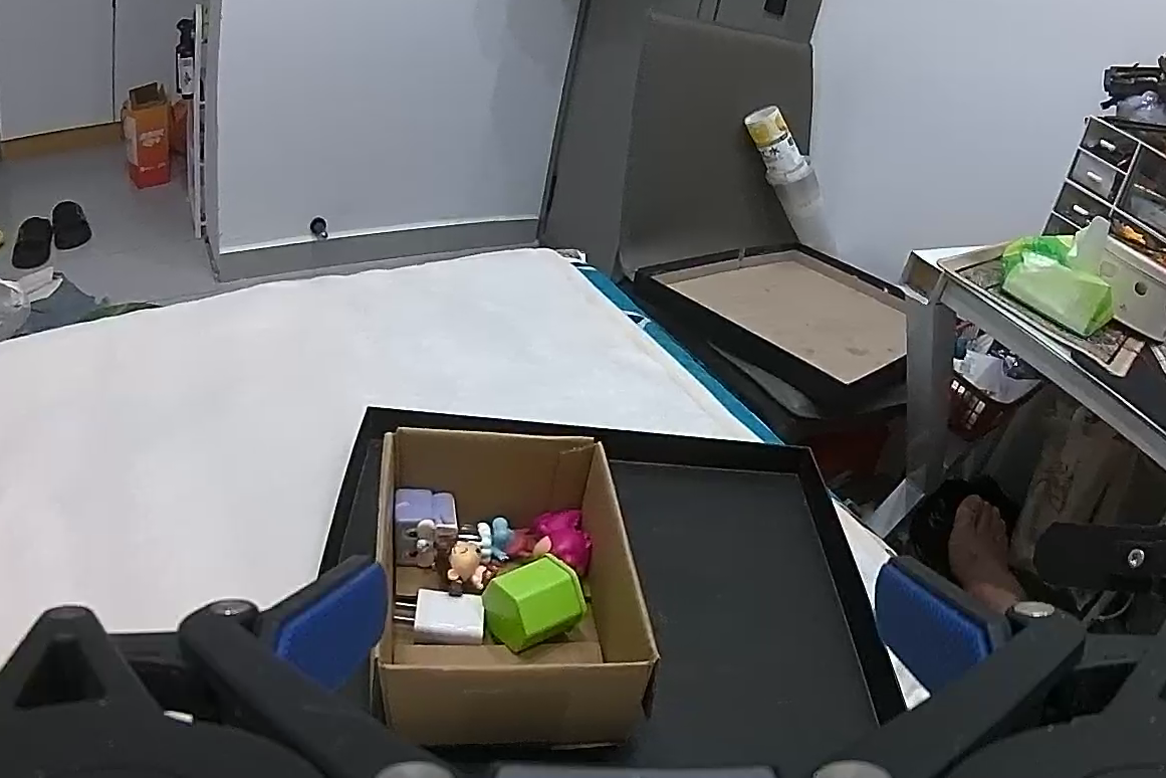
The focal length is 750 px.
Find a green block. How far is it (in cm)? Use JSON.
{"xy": [534, 602], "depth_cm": 44.7}
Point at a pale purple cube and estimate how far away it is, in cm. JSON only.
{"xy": [424, 517], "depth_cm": 49.0}
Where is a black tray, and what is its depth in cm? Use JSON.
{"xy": [743, 580], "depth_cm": 57.5}
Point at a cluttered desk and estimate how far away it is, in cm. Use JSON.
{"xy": [1145, 409], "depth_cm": 49.6}
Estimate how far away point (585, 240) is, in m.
1.870
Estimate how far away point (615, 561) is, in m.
0.463
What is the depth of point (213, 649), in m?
0.076
